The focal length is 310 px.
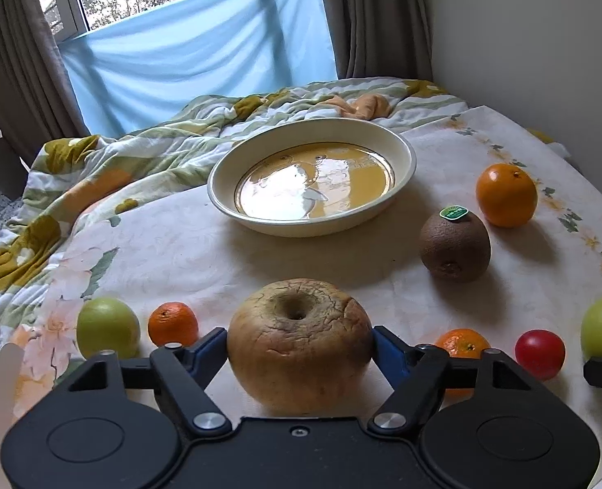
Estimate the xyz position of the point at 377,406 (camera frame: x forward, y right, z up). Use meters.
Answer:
(0.145, 0.042, -0.086)

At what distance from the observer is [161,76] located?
1.198 meters

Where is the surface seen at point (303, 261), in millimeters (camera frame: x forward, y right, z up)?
(230, 2, -13)

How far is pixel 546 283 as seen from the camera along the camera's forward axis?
174mm

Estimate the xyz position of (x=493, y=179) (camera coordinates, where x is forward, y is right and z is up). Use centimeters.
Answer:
(20.5, 15.3, 5.4)

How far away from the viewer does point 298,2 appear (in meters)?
1.101

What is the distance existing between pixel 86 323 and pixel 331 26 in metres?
1.432

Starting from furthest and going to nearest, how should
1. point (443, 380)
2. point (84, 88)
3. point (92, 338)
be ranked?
point (84, 88), point (92, 338), point (443, 380)

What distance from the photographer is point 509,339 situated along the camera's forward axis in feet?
0.502

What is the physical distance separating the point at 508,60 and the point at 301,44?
0.950 m

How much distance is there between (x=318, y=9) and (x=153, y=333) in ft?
5.043

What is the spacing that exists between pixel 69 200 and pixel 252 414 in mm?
882

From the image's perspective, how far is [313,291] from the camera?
140 mm

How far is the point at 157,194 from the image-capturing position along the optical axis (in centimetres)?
67.1

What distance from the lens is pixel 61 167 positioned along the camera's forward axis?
0.790 m

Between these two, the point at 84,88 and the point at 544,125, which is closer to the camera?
the point at 544,125

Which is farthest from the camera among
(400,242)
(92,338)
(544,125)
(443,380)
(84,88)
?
(84,88)

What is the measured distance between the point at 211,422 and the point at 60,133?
5.261 ft

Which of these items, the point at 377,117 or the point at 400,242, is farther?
the point at 377,117

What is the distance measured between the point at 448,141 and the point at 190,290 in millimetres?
334

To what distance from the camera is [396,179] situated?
26.1 cm

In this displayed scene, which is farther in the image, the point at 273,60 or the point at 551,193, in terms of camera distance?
the point at 273,60

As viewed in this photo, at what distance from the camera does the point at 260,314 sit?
0.129m
